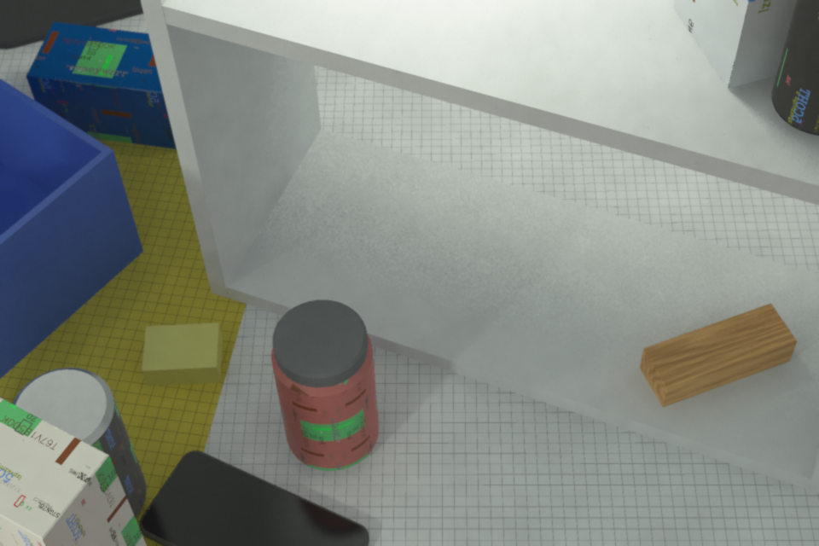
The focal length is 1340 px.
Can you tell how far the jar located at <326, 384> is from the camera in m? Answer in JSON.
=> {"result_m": 0.858}
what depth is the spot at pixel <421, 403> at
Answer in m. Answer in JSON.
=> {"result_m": 0.982}
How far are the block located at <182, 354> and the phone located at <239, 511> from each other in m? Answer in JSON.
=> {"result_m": 0.132}
